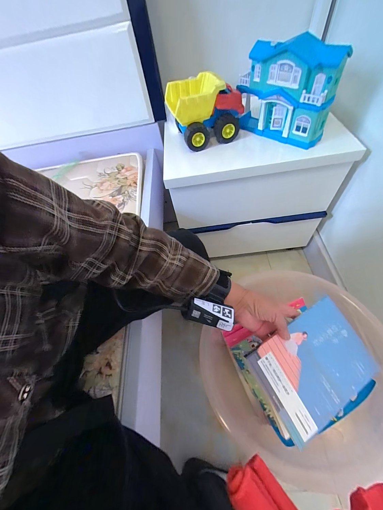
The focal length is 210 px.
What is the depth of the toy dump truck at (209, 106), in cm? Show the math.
Endpoints: (203, 71), (225, 144)
Physical span ≈ 20.6 cm
Span in pixels = √((225 - 203)² + (144 - 71)²) = 76 px
Depth = focal length · physical span / span in pixels = 210 · 20.6 / 76 = 56.9 cm
